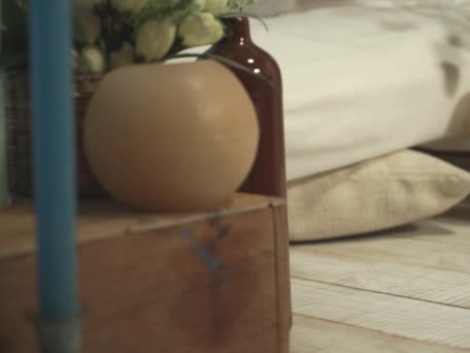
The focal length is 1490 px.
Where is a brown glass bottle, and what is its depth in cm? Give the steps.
Pixel: (262, 102)
Endpoints: (241, 18), (278, 195)
Size in the image = √((278 − 241)² + (195 − 18)²) = 181 px
Physical size ≈ 18.6 cm
Distance from the camera = focal length × physical size / size in the image = 1490 × 18.6 / 181 = 153.1 cm
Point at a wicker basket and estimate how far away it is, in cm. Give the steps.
Pixel: (25, 134)
Endpoints: (25, 70), (79, 197)
Size in the image = √((79 − 25)² + (197 − 70)²) = 138 px
Physical size ≈ 13.0 cm
Distance from the camera = focal length × physical size / size in the image = 1490 × 13.0 / 138 = 140.4 cm
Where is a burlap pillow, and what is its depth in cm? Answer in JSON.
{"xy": [374, 195], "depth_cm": 202.3}
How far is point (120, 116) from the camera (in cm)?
130.9
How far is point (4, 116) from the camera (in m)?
1.40
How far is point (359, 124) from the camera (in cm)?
199.3
